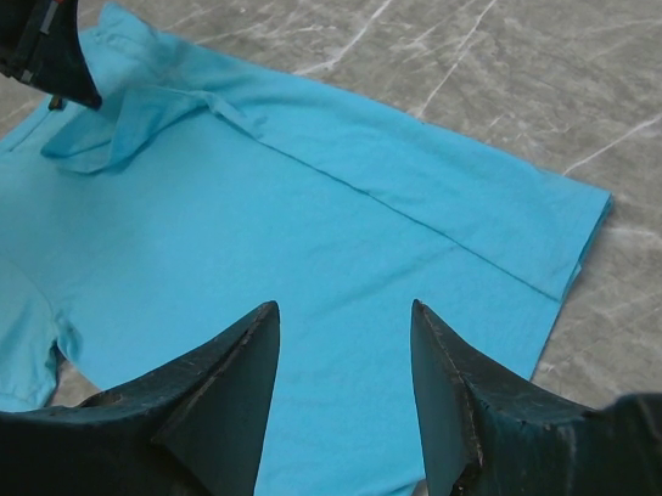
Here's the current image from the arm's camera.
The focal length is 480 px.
please estimate depth for pixel 225,393
Give it in cm.
Roughly 9.2 cm.
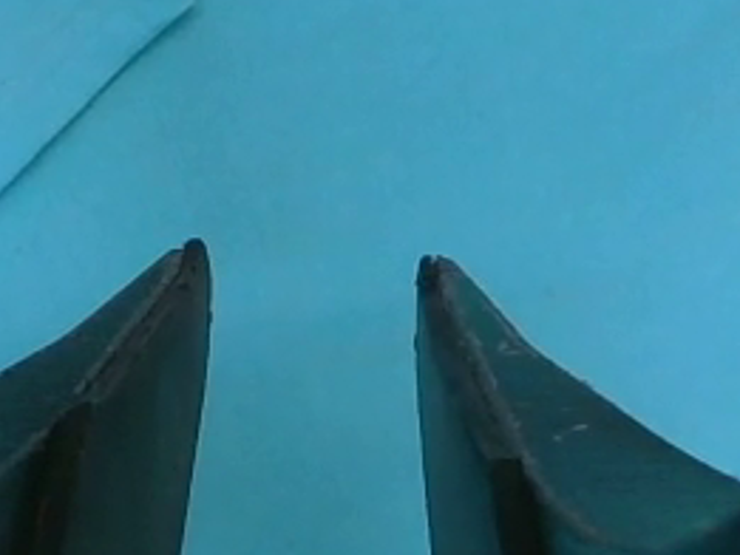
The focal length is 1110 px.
please estimate depth for pixel 15,199
Give it in cm.
Roughly 30.0 cm.
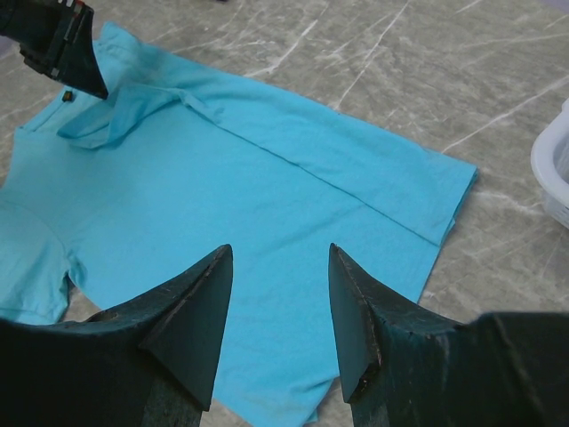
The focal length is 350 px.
please estimate depth for pixel 524,295
Give it in cm.
Roughly 31.8 cm.
